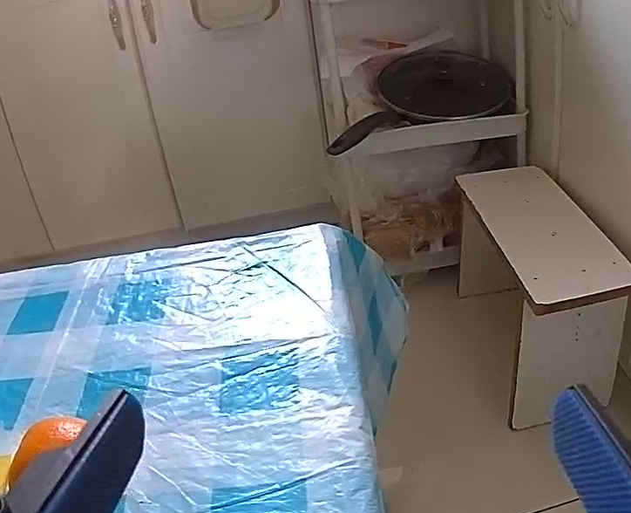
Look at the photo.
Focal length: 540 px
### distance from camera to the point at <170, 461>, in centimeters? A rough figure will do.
31 cm

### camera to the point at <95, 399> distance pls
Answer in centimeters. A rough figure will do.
36 cm

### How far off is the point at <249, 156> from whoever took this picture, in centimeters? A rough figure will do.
118 cm

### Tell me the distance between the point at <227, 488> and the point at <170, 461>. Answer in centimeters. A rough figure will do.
5 cm

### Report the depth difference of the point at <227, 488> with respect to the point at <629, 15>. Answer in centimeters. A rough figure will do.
-26 cm

